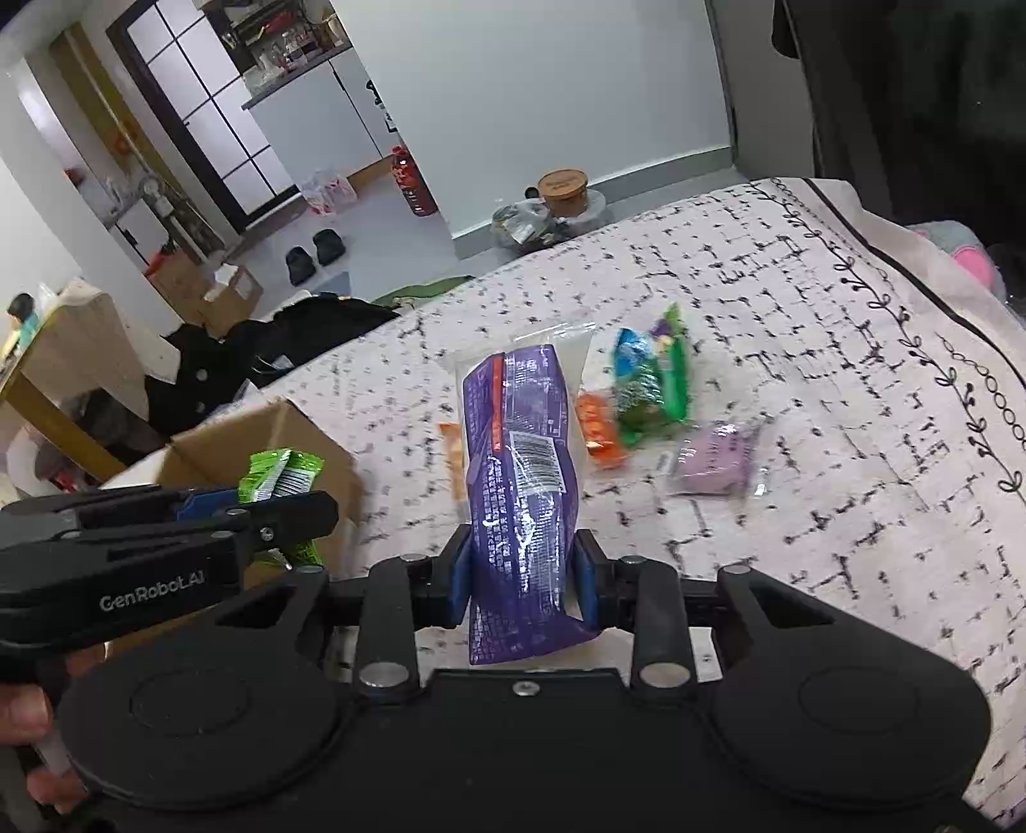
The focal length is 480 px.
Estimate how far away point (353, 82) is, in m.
1.787
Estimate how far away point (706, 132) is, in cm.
118.9
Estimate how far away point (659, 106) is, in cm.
112.2
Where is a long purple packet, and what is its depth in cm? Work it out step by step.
Location: (521, 481)
Opposite edges: (470, 509), (576, 497)
Apparent span = √((576 - 470)² + (509 - 497)²) = 107 px
True span ≈ 3.1 cm
Distance = focal length · true span / apparent span = 480 · 3.1 / 107 = 13.9 cm
